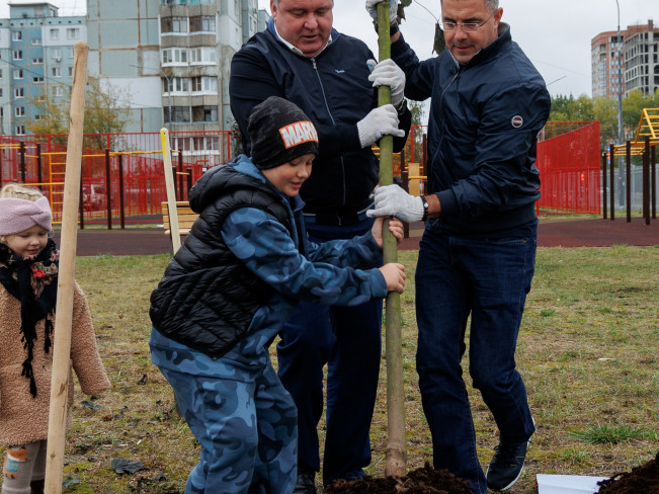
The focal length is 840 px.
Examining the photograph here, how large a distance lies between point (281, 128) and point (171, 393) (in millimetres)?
2979

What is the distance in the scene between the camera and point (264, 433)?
9.24 feet

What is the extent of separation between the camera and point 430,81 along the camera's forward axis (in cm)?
345

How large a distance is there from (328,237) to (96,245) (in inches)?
606

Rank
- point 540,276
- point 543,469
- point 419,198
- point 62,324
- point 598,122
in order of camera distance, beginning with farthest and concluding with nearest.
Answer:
1. point 598,122
2. point 540,276
3. point 543,469
4. point 419,198
5. point 62,324

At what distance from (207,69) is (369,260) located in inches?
2579

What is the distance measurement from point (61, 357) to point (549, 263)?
10.3 meters

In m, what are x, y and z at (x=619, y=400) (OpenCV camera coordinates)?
(1.66, 0.88, 4.73)

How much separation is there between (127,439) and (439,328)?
204 centimetres

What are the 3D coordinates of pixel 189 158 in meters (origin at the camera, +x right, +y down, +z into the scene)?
(-6.72, -4.33, 41.54)

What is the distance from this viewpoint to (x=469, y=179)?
2989 mm

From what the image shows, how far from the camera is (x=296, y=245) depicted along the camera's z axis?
277cm

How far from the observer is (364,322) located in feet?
10.8

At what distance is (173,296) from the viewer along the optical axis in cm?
264

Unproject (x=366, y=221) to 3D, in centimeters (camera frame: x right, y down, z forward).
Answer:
(15, -11, 342)

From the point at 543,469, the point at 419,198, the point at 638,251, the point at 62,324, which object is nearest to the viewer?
the point at 62,324

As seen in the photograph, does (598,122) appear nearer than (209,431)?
No

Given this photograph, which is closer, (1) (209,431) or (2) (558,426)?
(1) (209,431)

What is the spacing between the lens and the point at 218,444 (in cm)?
258

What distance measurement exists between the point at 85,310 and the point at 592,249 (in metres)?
11.9

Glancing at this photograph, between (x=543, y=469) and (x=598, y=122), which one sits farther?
(x=598, y=122)

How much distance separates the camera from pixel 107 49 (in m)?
68.0

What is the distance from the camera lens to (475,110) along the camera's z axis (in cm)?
309
